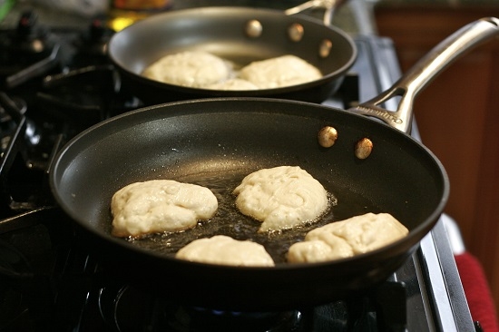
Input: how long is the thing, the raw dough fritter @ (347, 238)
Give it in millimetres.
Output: 88
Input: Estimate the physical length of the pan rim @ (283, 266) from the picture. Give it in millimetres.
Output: 273
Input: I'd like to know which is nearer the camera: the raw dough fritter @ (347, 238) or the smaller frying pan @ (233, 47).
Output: raw dough fritter
